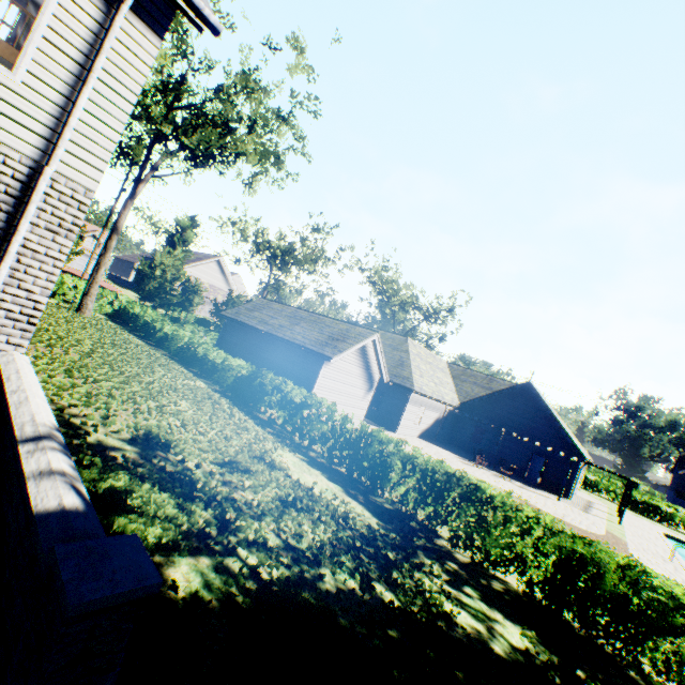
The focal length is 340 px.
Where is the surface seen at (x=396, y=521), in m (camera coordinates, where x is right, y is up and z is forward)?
(1.44, -4.79, 9.16)

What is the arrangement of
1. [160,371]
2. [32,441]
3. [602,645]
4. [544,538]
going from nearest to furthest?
[32,441]
[602,645]
[544,538]
[160,371]

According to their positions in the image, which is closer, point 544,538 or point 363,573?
point 363,573

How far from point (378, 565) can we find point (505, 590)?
3.85 meters

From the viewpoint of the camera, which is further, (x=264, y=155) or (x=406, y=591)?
(x=264, y=155)

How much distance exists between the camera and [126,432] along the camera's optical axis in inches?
235

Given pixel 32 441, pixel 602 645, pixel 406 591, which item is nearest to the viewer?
pixel 32 441

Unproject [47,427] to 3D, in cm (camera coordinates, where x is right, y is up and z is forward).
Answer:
(-288, -83, 334)

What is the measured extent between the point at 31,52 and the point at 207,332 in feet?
97.9

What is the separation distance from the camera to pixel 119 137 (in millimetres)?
5359

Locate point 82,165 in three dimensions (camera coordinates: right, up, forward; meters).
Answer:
(-3.89, 2.65, 5.13)

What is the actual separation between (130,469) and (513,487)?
23324mm

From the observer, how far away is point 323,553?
17.8 ft

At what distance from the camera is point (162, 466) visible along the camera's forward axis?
5.25 metres

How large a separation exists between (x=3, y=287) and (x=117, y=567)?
5075mm

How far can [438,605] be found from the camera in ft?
19.3

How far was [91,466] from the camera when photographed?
4.36 m

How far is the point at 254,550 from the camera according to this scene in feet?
15.1

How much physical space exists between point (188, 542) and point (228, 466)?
3208 mm

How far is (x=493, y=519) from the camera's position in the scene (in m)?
8.28

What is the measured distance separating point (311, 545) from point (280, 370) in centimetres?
1414

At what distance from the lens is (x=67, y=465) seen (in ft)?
9.62

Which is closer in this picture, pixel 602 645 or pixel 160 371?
pixel 602 645
